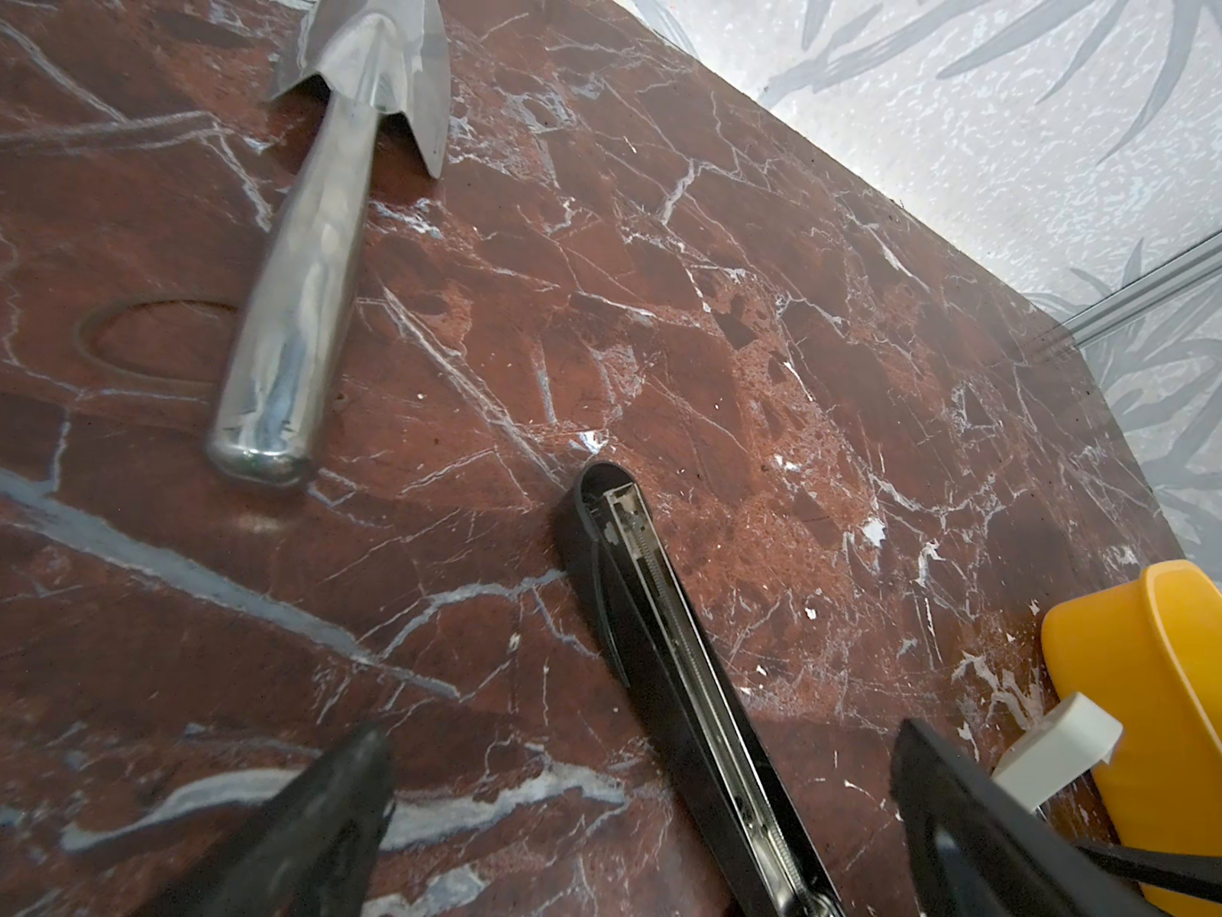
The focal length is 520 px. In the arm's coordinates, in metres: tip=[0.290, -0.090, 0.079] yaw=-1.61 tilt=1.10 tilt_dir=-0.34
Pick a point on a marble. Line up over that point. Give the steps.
Marble: at (645, 291)
Going straight down, the gripper lands at: (509, 770)
Error right in the image ≈ 0.044 m
Error up in the image ≈ 0.202 m
Image right, in the arm's axes = (cos(yaw), sin(yaw)) = (cos(-1.61), sin(-1.61)) = (-0.039, -0.999)
Image up, in the arm's axes = (-sin(yaw), cos(yaw)) = (0.999, -0.039)
Move = error right × image right + error up × image up = 0.044 × (-0.039, -0.999) + 0.202 × (0.999, -0.039) = (0.200, -0.052) m
Goal = tip + move = (0.290, -0.090) + (0.200, -0.052) = (0.490, -0.142) m
Length of the move = √(0.200² + (-0.052)²) = 0.207 m
Lined up before moving (within 0.02 m)? 0.207 ≥ 0.02, so no
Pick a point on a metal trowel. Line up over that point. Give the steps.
Metal trowel: at (376, 46)
Going straight down, the gripper lands at: (509, 770)
Error right in the image ≈ -0.094 m
Error up in the image ≈ 0.227 m
Image right, in the arm's axes = (cos(yaw), sin(yaw)) = (cos(-1.61), sin(-1.61)) = (-0.039, -0.999)
Image up, in the arm's axes = (-sin(yaw), cos(yaw)) = (0.999, -0.039)
Move = error right × image right + error up × image up = -0.094 × (-0.039, -0.999) + 0.227 × (0.999, -0.039) = (0.230, 0.085) m
Goal = tip + move = (0.290, -0.090) + (0.230, 0.085) = (0.520, -0.005) m
Length of the move = √(0.230² + 0.085²) = 0.245 m
Lined up before moving (within 0.02 m)? 0.245 ≥ 0.02, so no
